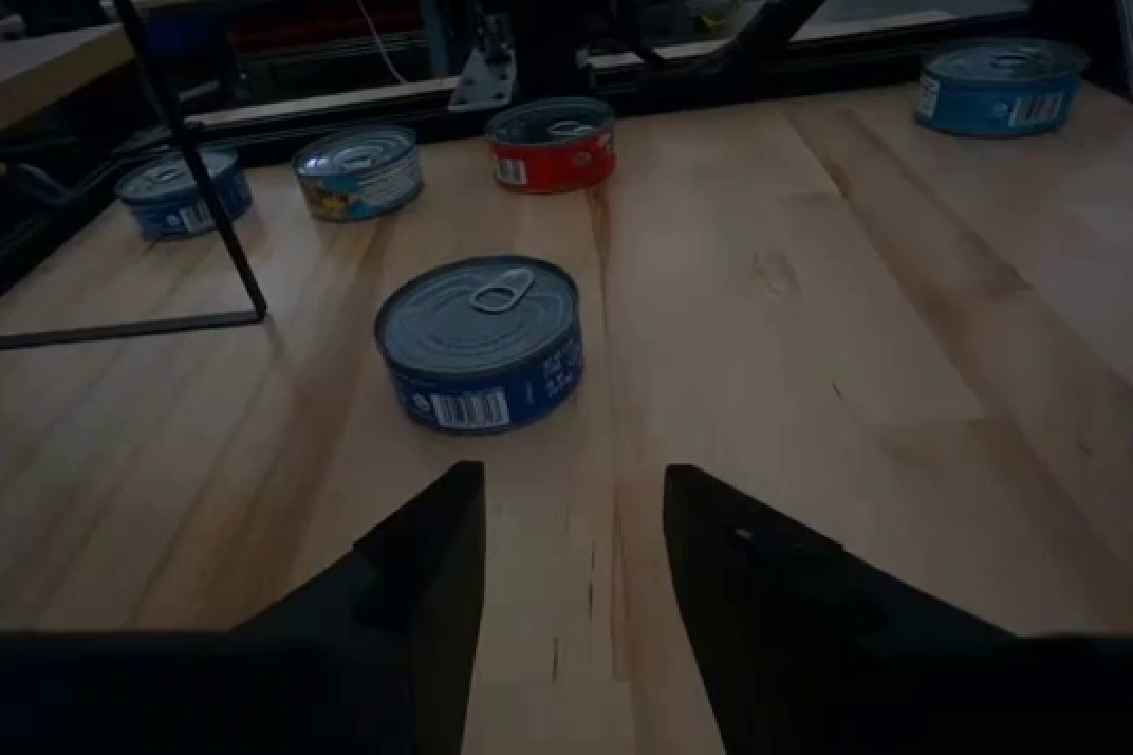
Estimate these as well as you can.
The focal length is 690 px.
[INFO] distance camera to the blue tin (m): 0.264
[INFO] gripper opening for the blue tin (m): 0.078
